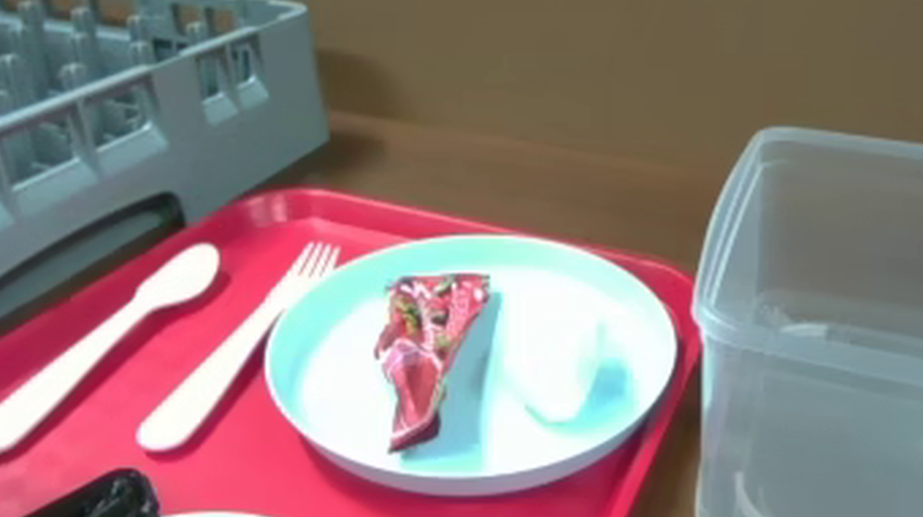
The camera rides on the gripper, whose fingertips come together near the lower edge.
The side offset from the fingertips to the white crumpled scrap at (569,358) works out to 0.3in to the left.
To be level with the white crumpled scrap at (569,358), the gripper must still advance 10.2in.
